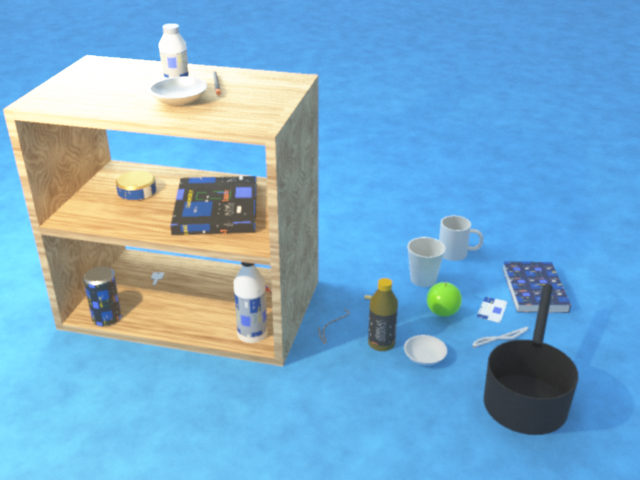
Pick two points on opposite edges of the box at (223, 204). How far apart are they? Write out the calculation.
Physical size ≈ 16.8 cm
Edges: (174, 206), (255, 204)
Apparent size = √((255 − 174)² + (206 − 204)²) = 81 px
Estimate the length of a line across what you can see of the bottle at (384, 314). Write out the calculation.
Physical size ≈ 5.7 cm
Edges: (369, 314), (396, 315)
Apparent size = √((396 − 369)² + (315 − 314)²) = 27 px
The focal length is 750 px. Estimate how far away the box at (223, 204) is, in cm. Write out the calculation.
Distance from the camera = focal length × physical size ÷ apparent size = 750 × 16.8 ÷ 81 = 155.6 cm
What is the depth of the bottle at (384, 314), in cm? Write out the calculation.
Distance from the camera = focal length × physical size ÷ apparent size = 750 × 5.7 ÷ 27 = 158.3 cm
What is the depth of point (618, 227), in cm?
205.4
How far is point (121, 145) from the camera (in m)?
2.502
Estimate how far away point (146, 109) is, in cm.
140.0
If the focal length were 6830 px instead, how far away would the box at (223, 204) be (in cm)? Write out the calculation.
Distance from the camera = focal length × physical size ÷ apparent size = 6830 × 16.8 ÷ 81 = 1416.6 cm
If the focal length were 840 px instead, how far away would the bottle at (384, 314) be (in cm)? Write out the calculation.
Distance from the camera = focal length × physical size ÷ apparent size = 840 × 5.7 ÷ 27 = 177.3 cm
